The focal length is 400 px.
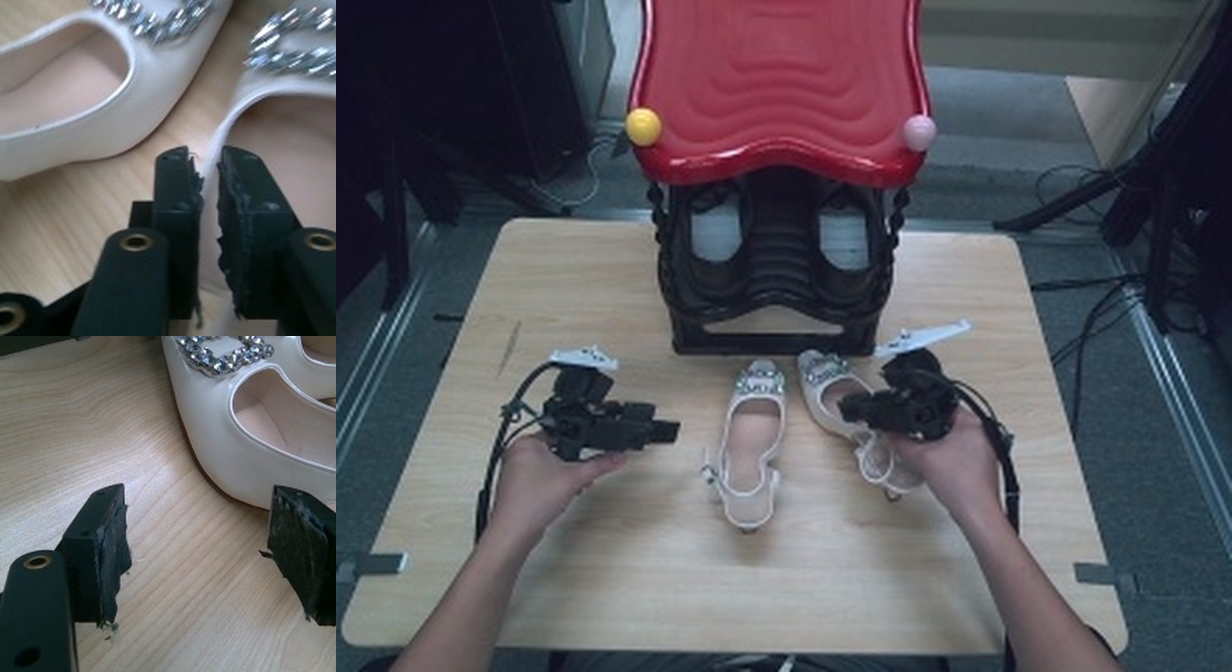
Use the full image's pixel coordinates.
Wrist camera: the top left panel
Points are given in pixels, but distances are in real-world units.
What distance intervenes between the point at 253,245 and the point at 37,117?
159mm

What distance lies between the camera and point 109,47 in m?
0.21

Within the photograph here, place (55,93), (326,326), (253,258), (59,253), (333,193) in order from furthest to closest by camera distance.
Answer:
(55,93) > (59,253) > (333,193) > (253,258) > (326,326)

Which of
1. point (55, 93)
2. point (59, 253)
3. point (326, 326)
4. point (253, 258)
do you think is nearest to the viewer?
point (326, 326)

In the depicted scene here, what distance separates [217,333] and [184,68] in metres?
0.11

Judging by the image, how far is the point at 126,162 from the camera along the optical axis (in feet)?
0.65

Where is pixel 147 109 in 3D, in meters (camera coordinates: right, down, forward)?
(-0.009, -0.026, 0.175)

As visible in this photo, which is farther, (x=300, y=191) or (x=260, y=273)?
(x=300, y=191)

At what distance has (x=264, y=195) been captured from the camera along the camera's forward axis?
0.08 meters

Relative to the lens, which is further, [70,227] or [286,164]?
[70,227]

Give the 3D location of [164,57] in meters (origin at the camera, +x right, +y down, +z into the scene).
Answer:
(-0.002, -0.048, 0.170)

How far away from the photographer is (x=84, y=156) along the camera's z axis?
0.592 ft

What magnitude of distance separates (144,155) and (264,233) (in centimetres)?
12.4

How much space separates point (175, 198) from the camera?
0.266ft

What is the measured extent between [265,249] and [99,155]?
0.400 ft

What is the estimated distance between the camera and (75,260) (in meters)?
0.19

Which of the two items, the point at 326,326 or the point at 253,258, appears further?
the point at 253,258

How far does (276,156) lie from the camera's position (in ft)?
0.56

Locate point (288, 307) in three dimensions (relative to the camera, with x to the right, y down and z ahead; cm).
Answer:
(2.3, 2.6, 7.5)

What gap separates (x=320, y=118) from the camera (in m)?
0.16

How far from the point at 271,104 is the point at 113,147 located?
7.3 centimetres

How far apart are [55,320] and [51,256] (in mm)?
135

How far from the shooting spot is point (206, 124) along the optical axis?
0.634ft
